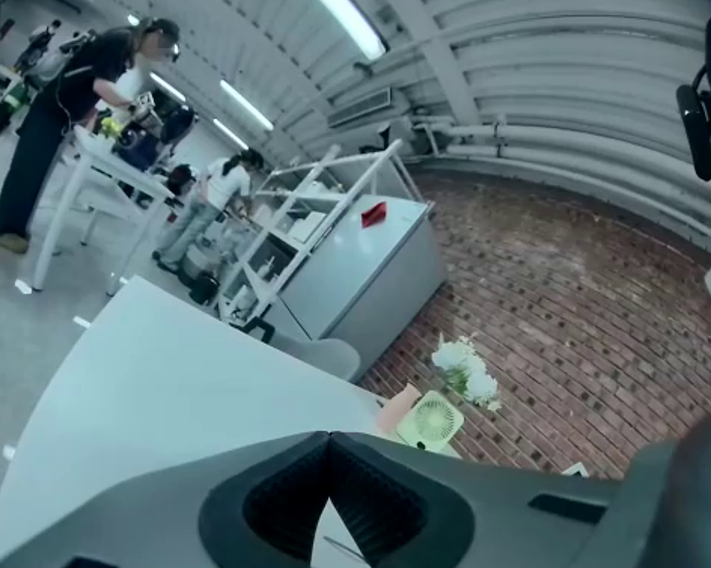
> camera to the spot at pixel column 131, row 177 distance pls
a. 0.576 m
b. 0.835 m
b. 0.835 m
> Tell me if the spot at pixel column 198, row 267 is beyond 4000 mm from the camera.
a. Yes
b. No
b. No
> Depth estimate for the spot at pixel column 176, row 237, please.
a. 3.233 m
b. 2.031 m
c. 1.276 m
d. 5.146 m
b. 2.031 m
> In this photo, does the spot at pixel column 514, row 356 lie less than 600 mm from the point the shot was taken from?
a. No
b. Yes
a. No
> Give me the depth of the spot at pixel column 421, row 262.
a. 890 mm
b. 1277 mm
b. 1277 mm
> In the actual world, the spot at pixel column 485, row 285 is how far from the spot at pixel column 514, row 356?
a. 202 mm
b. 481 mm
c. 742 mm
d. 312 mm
b. 481 mm
